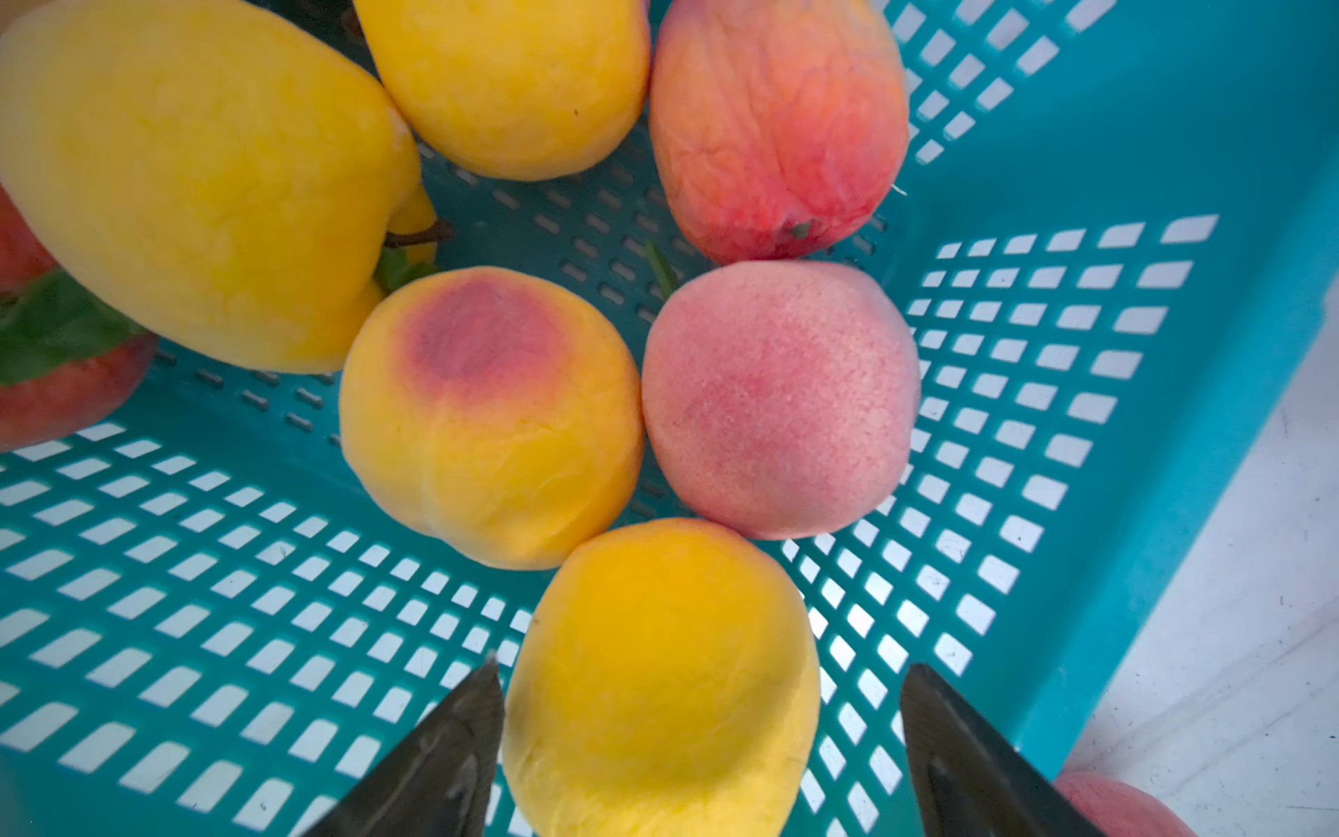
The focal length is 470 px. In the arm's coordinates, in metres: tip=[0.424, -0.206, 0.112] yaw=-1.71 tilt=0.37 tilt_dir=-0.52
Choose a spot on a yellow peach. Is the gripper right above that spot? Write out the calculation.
Yellow peach: pixel (660, 675)
Going straight down, the gripper lands at: (692, 687)
Gap right in the image ≈ -0.006 m
Gap up in the image ≈ 0.003 m
Image right, in the arm's axes = (cos(yaw), sin(yaw)) = (cos(-1.71), sin(-1.71)) = (-0.139, -0.990)
Image up, in the arm's axes = (-sin(yaw), cos(yaw)) = (0.990, -0.139)
Move = gap right × image right + gap up × image up = -0.006 × (-0.139, -0.990) + 0.003 × (0.990, -0.139) = (0.004, 0.006) m
New position = tip + move = (0.424, -0.206) + (0.004, 0.006) = (0.428, -0.200) m
Length of the move = √(0.004² + 0.006²) = 0.007 m
Lined up (within 0.02 m)? 0.007 < 0.02, so yes
